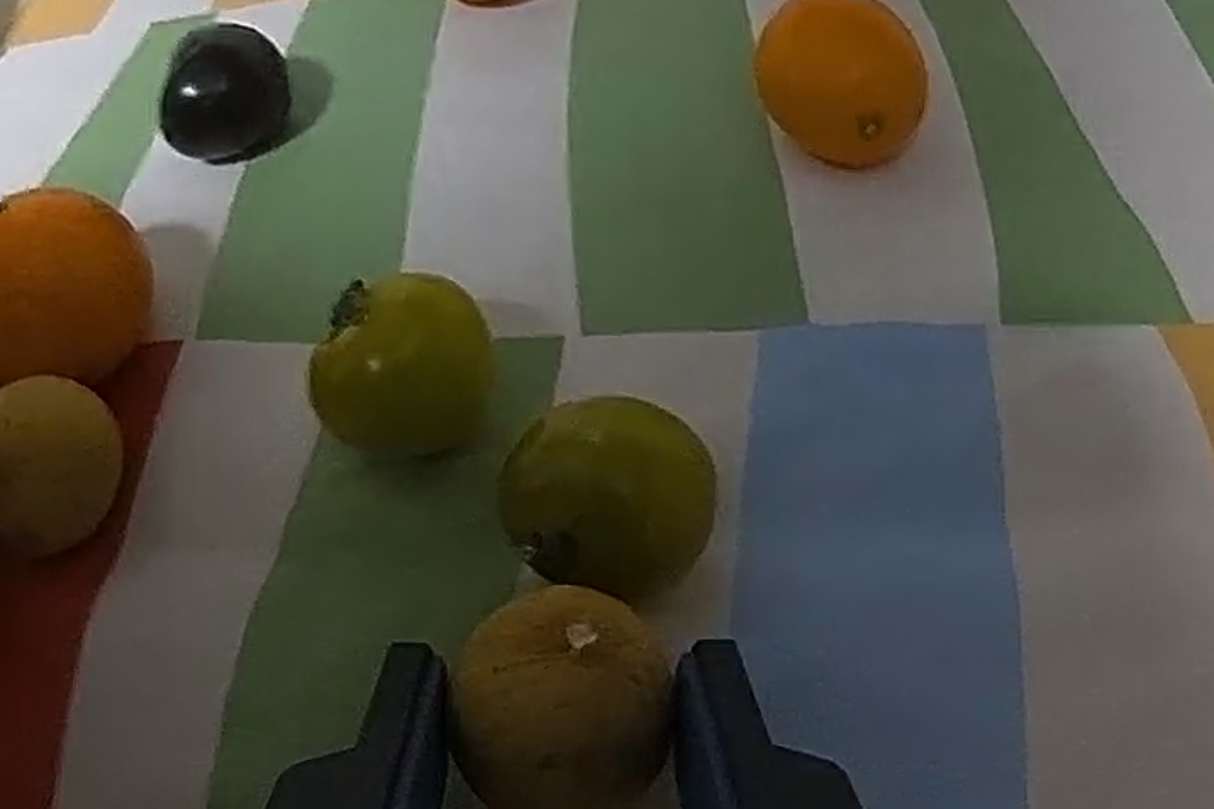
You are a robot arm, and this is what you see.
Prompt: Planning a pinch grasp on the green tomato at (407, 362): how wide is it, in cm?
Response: 2.7cm

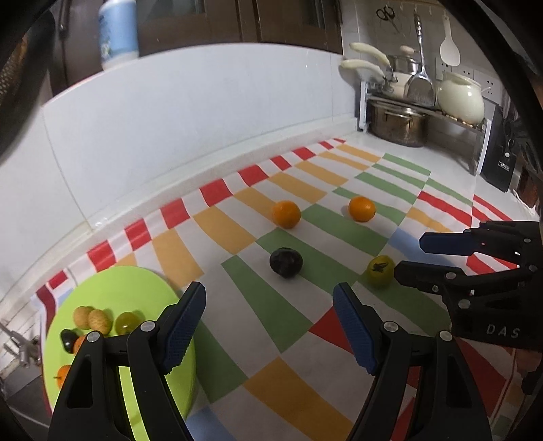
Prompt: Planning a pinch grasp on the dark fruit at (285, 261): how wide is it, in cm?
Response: 3.0cm

